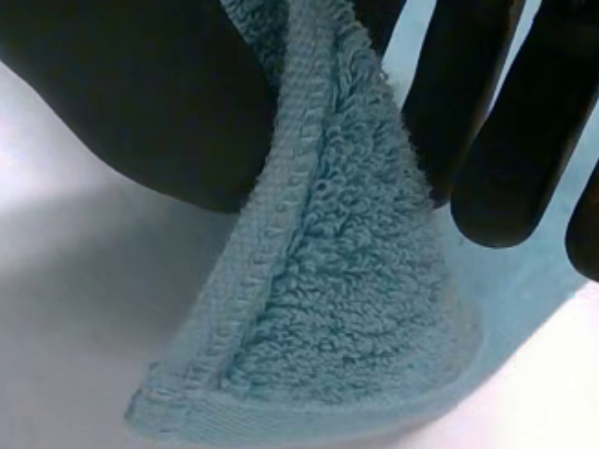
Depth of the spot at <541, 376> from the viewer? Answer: Roughly 23 cm
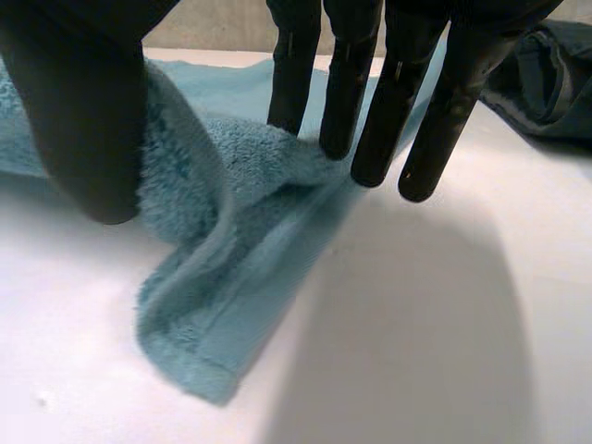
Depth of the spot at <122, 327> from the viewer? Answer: Roughly 12 cm
